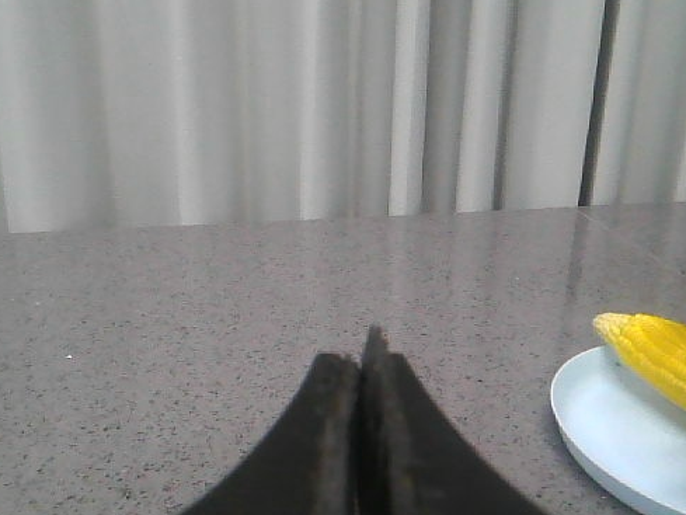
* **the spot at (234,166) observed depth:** 77.1cm
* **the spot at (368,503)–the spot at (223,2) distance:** 68.6cm
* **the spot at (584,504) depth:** 35.5cm
